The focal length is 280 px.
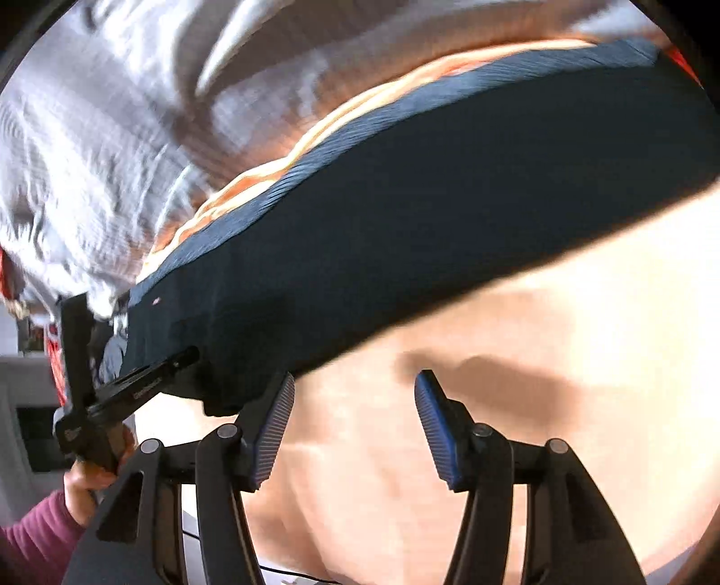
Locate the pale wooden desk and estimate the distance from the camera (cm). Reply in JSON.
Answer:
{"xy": [518, 360], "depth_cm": 14.3}

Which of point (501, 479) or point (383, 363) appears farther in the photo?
point (383, 363)

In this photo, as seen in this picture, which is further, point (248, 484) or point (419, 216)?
point (419, 216)

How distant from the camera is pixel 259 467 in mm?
69

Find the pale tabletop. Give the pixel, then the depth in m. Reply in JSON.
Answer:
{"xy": [540, 360], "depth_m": 0.136}

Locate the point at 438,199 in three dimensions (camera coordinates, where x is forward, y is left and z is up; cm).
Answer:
(16.5, -5.5, 6.7)

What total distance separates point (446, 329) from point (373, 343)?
0.05m

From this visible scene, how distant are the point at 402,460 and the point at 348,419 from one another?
51 millimetres

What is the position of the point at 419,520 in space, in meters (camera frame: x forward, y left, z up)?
(0.155, -0.050, -0.162)

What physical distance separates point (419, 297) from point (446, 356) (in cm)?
4.2

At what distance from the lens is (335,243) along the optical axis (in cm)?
20.1

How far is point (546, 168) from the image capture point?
0.420 ft

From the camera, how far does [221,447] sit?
0.07 meters

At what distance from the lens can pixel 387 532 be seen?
166 mm

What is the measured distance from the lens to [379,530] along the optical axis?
0.17 meters

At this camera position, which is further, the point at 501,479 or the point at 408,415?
the point at 408,415

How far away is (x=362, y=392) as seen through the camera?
190mm

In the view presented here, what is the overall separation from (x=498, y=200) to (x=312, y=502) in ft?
0.91

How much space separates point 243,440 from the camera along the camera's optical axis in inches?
2.94
